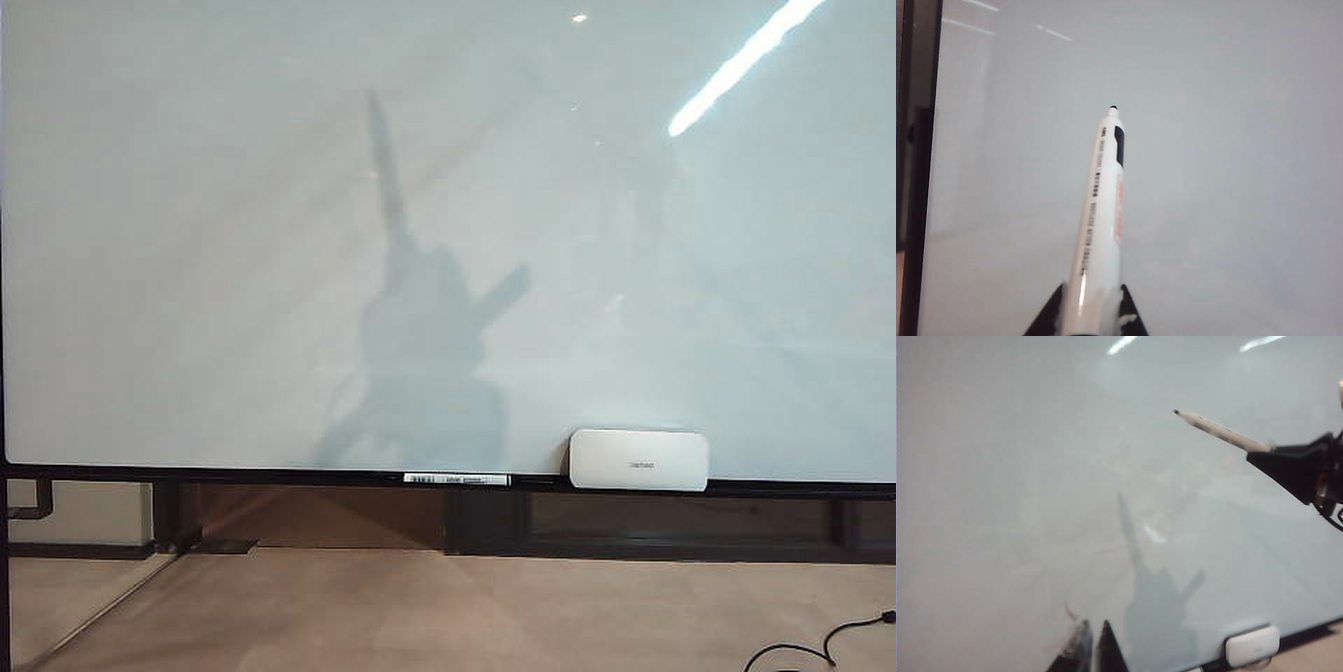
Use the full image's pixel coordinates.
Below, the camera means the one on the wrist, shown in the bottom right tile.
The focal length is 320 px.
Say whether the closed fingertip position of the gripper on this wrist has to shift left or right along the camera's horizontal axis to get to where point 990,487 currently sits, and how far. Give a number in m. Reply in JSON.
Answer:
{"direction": "left", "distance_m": 0.188}

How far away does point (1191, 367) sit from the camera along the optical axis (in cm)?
52.7

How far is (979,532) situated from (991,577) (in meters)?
0.074

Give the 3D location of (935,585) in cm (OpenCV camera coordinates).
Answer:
(-27.9, 11.8, 46.8)

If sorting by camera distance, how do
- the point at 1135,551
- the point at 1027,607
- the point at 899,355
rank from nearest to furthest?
the point at 899,355
the point at 1027,607
the point at 1135,551

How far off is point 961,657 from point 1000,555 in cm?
17.5

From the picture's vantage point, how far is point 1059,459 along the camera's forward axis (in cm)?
48.8

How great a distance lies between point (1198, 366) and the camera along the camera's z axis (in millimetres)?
531

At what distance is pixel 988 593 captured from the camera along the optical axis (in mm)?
494

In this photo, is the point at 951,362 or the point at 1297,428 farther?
the point at 1297,428

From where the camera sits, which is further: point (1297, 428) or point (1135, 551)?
point (1297, 428)

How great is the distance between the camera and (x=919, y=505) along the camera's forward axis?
0.441m

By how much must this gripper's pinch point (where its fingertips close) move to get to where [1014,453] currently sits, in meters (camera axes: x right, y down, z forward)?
(-0.154, -0.113, 0.371)

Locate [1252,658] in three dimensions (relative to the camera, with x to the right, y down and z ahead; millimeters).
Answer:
(263, 319, 660)

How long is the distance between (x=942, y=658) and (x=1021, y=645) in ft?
0.383

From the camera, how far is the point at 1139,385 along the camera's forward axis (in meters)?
0.505

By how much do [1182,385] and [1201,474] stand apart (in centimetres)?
15.6

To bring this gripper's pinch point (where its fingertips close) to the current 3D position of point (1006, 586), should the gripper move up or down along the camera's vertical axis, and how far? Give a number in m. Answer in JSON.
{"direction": "down", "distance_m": 0.090}

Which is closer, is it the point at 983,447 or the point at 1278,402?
the point at 983,447

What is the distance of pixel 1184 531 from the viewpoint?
586 millimetres

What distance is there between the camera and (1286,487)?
0.345 metres

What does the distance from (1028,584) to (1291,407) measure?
571 millimetres

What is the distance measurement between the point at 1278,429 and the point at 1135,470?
0.975ft

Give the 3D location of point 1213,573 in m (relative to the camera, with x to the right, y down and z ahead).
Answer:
(0.173, 0.135, 0.626)

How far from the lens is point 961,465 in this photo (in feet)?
1.469

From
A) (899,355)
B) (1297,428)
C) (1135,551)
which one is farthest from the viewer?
(1297,428)

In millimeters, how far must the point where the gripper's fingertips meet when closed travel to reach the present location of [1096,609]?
489
